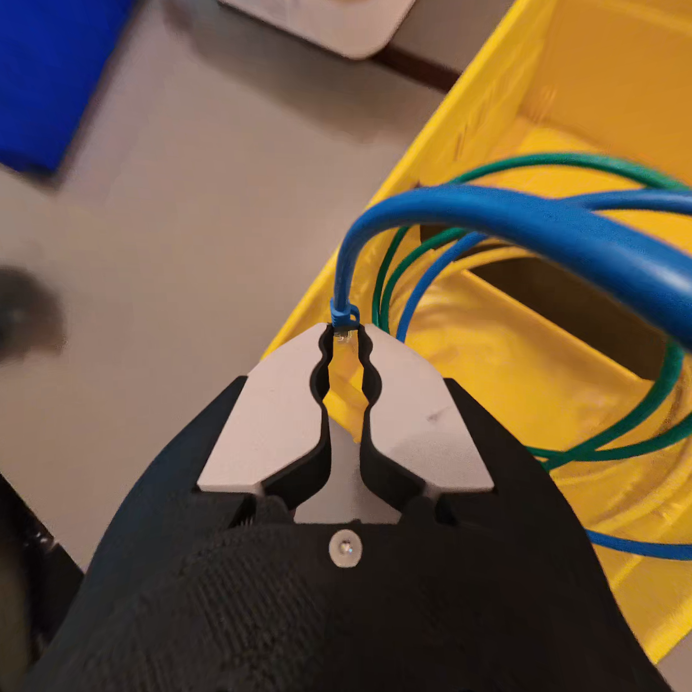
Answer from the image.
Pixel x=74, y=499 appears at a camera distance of 12 inches.
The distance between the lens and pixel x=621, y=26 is 6 inches.
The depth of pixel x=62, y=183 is 14 inches.
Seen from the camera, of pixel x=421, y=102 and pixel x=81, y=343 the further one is pixel x=81, y=343.
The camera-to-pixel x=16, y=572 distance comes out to 13 inches.
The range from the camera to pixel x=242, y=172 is 12 inches.
